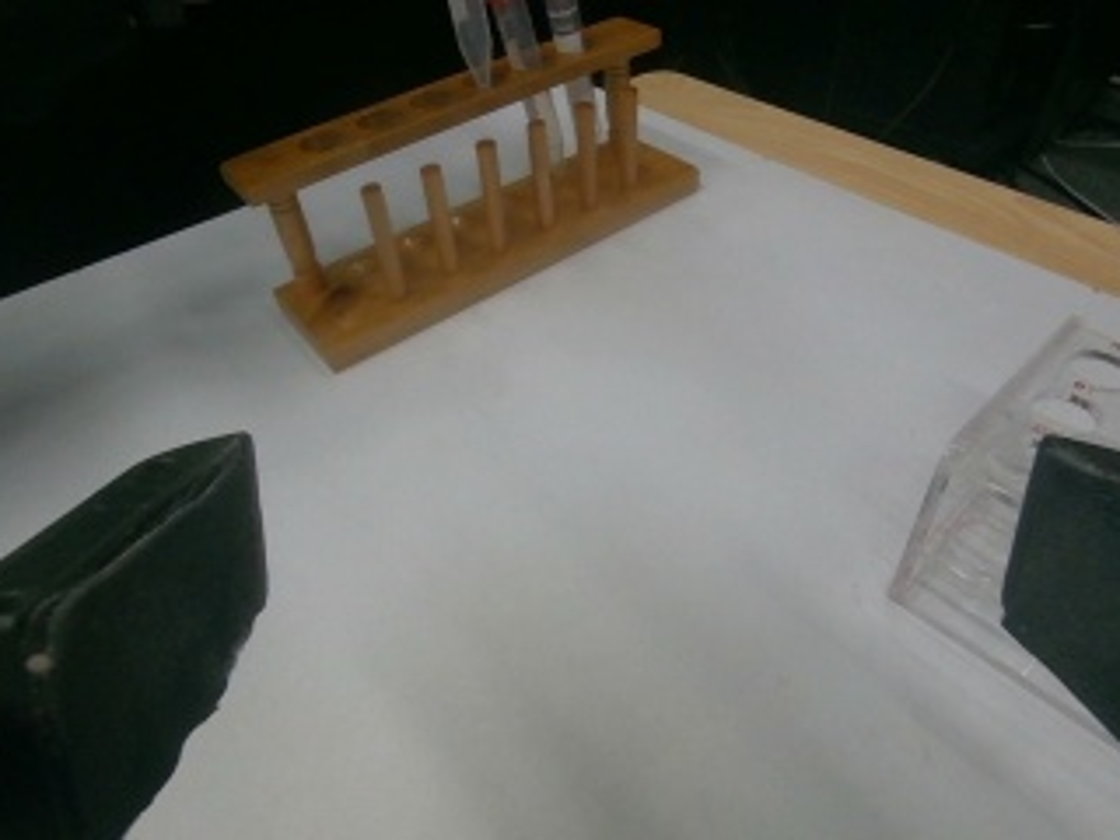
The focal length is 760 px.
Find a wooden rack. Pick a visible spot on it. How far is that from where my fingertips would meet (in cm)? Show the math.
Where the fingertips would meet: pixel (615, 463), depth ~ 11.2 cm
Wooden rack: pixel (358, 302), depth ~ 37.6 cm
Forward = object depth - fingertip depth = 37.6 - 11.2 = 26.4 cm
Right of the fingertips ~ -10.6 cm
Down from the fingertips ~ -6.4 cm
Straight-line distance = sqrt(forward**2 + right**2 + down**2) = sqrt(26.4**2 + (-10.6)**2 + (-6.4)**2) = 29.2 cm
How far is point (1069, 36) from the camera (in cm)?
132.1
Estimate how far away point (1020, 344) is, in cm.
33.3
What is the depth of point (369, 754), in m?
0.23
